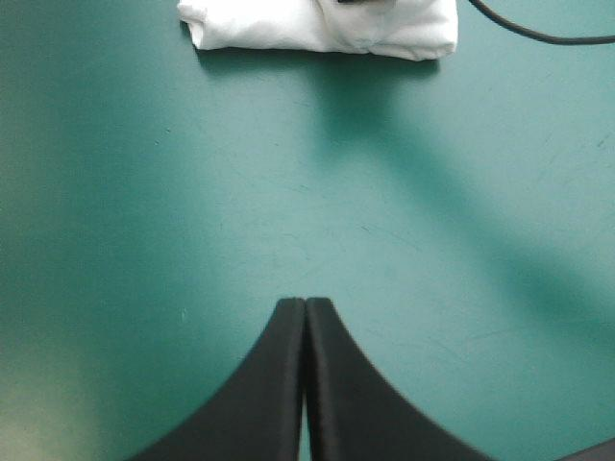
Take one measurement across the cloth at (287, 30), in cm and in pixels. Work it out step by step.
True span ≈ 21.4 cm
Edge pixels: (190, 30), (456, 30)
Apparent span = 456 − 190 = 266 px
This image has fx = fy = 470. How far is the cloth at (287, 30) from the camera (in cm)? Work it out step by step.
Depth = focal length × true span / apparent span = 470 × 21.4 / 266 = 37.8 cm
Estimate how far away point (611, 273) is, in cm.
37.1
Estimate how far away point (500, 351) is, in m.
0.34
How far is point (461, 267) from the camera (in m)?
0.36
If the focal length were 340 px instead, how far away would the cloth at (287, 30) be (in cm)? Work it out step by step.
Depth = focal length × true span / apparent span = 340 × 21.4 / 266 = 27.4 cm
